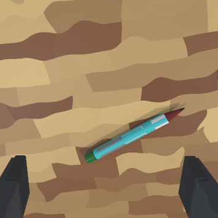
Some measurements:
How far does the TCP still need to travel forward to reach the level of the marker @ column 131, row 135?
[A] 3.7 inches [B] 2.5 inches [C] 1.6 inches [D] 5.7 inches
D
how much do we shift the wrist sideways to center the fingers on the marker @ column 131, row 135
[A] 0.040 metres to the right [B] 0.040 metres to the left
A
